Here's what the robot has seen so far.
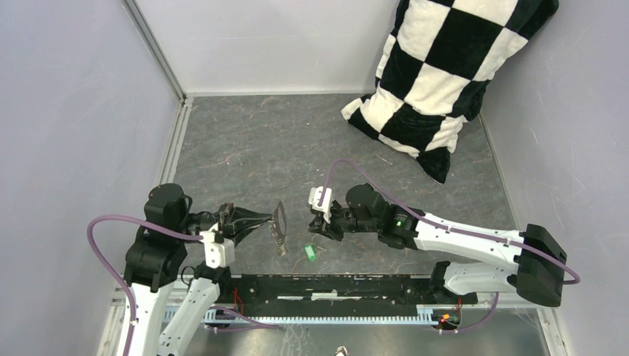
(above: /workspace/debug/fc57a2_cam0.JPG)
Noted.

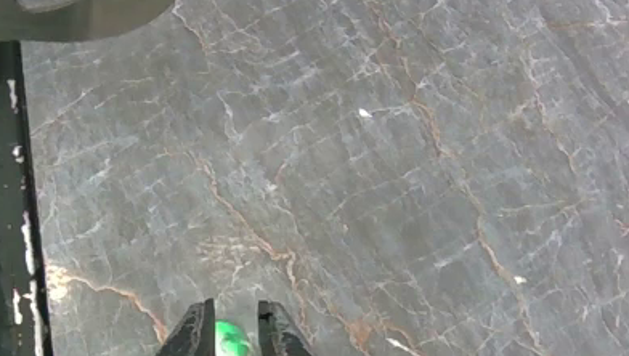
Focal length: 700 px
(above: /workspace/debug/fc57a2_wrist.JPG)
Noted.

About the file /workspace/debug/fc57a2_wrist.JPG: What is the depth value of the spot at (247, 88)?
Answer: approx. 341 millimetres
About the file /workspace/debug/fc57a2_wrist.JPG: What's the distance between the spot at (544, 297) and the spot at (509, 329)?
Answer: approx. 23 millimetres
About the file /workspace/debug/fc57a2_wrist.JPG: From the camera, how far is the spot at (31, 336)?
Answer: approx. 290 millimetres
